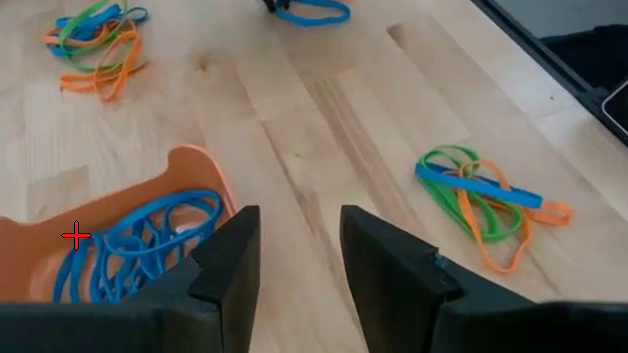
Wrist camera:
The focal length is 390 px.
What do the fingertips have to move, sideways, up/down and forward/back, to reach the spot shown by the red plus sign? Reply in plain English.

It's 137 mm to the left, 77 mm down and 124 mm forward.

